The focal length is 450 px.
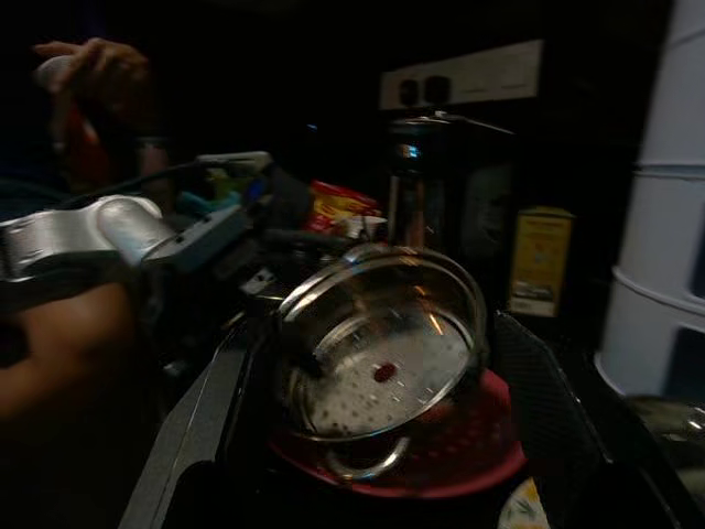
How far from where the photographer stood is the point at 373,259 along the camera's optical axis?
1.059ft

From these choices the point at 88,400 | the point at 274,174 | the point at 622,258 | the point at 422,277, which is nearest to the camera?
the point at 422,277

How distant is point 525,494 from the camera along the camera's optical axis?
26.0cm

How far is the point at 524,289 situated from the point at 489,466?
358 millimetres

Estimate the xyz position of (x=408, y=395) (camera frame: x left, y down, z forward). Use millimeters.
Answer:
(-34, 84, 271)

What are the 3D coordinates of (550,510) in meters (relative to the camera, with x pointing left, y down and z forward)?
(-0.035, 0.045, 0.079)

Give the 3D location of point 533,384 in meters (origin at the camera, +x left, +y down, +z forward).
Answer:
(-0.036, 0.025, 0.088)

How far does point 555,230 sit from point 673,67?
23.8 centimetres

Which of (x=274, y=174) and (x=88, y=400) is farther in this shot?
(x=274, y=174)

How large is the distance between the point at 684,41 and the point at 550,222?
25.2cm

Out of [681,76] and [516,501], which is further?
[681,76]

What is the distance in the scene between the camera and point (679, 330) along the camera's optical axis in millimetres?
341

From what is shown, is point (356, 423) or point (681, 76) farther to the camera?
point (681, 76)

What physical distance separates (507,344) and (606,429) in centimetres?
3.7

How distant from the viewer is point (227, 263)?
28.8cm

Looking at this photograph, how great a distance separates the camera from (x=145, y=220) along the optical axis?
1.018ft

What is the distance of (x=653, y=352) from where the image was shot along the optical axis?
0.36 meters

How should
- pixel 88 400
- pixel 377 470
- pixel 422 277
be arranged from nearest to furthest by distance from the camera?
1. pixel 377 470
2. pixel 422 277
3. pixel 88 400

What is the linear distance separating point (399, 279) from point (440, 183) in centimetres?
24.3

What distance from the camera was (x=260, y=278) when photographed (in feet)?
0.99

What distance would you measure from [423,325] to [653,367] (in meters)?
0.20

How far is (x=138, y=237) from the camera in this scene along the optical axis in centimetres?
29.9

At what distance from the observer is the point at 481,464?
27.5cm
